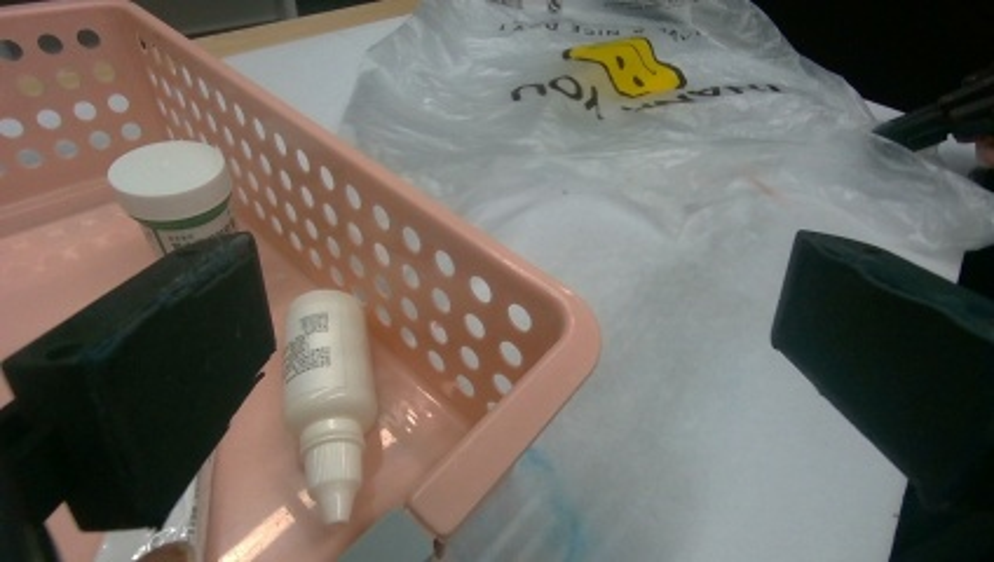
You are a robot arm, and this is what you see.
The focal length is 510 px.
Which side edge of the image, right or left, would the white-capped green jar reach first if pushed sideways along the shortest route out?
Left.
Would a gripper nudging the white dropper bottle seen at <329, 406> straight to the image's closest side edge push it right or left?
Left.
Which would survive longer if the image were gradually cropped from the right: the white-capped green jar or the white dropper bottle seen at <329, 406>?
The white-capped green jar.
